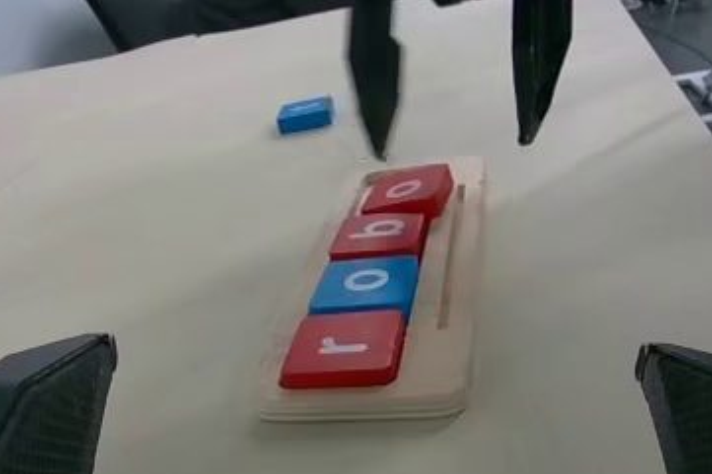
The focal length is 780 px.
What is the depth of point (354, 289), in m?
0.250
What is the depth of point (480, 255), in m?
0.270
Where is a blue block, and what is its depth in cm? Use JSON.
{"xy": [373, 283], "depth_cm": 25.0}
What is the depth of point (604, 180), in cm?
30.2
